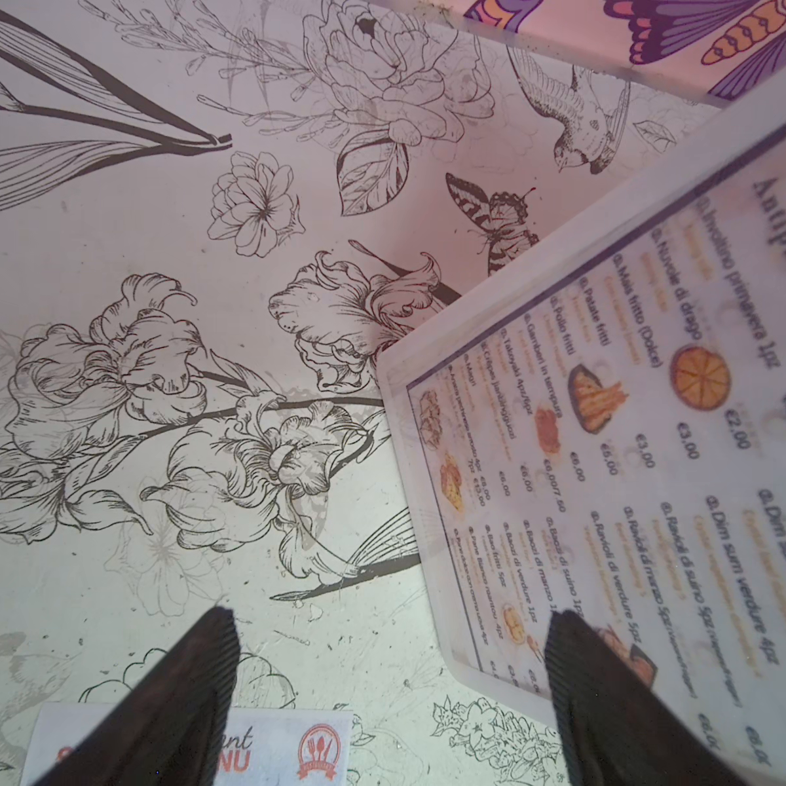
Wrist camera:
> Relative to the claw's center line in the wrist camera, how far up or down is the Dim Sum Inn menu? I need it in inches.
0.9 up
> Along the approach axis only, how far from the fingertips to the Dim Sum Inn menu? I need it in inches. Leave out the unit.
1.3
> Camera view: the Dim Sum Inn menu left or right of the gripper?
right
